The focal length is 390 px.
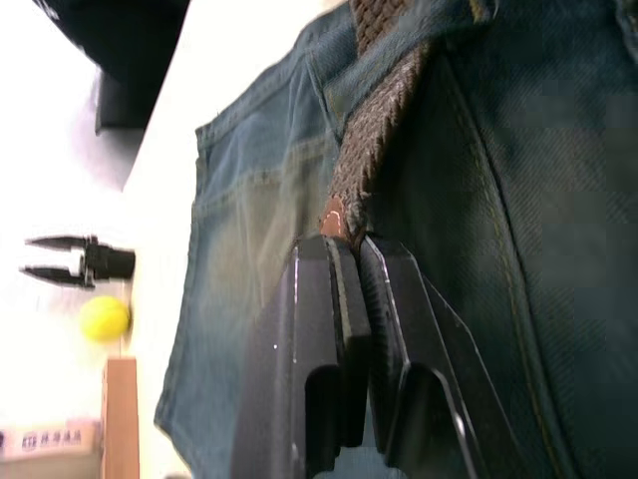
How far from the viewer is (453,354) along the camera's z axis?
6.0 cm

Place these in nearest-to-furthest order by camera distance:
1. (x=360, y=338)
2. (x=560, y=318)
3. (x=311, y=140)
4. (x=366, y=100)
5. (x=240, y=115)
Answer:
(x=360, y=338)
(x=560, y=318)
(x=366, y=100)
(x=311, y=140)
(x=240, y=115)

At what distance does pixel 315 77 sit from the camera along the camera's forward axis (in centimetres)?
17.4

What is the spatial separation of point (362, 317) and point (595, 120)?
0.233 ft

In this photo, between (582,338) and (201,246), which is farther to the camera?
(201,246)

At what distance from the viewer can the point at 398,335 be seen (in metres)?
0.061

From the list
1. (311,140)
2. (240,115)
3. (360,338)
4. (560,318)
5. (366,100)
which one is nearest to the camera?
(360,338)

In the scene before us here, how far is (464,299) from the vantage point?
102mm

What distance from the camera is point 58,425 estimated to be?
0.462 m

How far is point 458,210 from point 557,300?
0.108ft

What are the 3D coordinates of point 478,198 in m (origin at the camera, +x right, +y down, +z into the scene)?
(0.041, -0.010, 0.101)

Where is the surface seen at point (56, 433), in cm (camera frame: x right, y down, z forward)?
(-30.5, 22.7, 45.0)

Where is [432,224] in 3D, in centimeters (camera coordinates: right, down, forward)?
(3.2, -0.4, 11.0)

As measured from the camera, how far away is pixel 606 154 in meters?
0.084

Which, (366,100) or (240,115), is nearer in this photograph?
(366,100)

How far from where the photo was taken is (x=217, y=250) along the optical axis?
285mm

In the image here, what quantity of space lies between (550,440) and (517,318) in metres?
0.026

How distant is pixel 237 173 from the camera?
260 millimetres

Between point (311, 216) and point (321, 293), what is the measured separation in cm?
11.1

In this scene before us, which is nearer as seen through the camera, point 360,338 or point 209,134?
point 360,338

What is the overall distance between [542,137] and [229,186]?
21.3 centimetres

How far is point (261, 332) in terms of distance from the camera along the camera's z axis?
65mm

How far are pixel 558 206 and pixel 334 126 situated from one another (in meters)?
0.092
